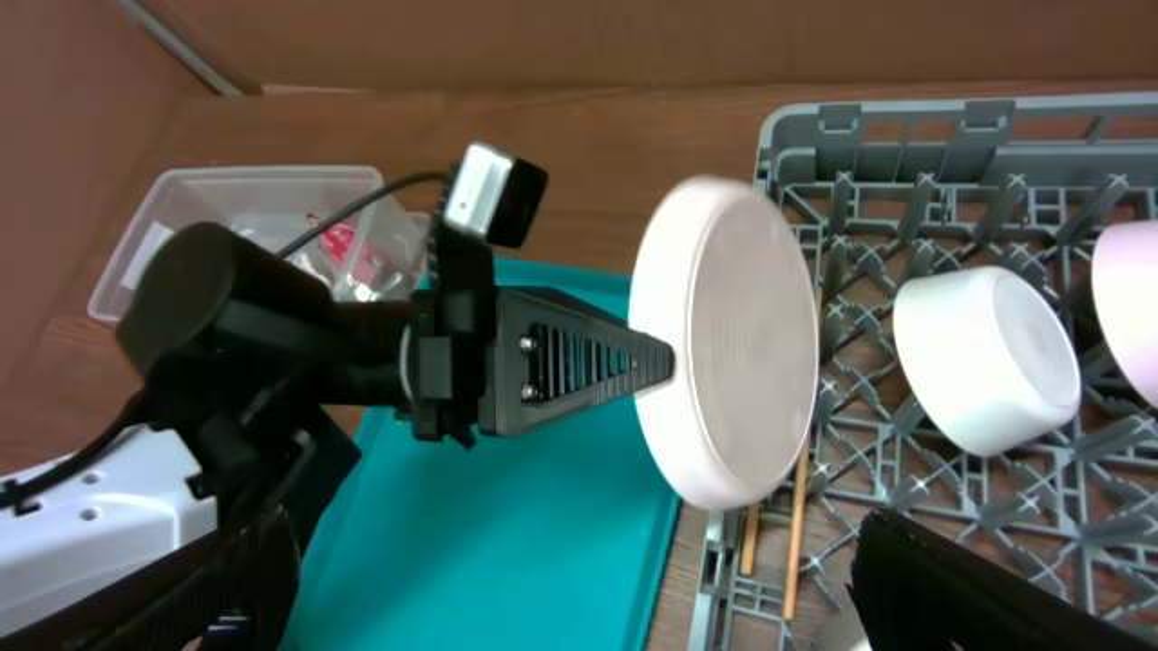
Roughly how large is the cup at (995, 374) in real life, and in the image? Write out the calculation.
Actual span ≈ 10.4 cm
Edges: (948, 273), (1026, 440)
Span in the image = √((1026 - 948)² + (440 - 273)²) = 184 px
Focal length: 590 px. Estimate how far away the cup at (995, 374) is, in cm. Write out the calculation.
Depth = focal length × actual span / span in the image = 590 × 10.4 / 184 = 33.3 cm
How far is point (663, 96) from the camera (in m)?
0.623
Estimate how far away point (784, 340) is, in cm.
31.9
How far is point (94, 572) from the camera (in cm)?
23.5
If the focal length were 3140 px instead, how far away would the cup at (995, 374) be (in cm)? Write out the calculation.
Depth = focal length × actual span / span in the image = 3140 × 10.4 / 184 = 177.5 cm
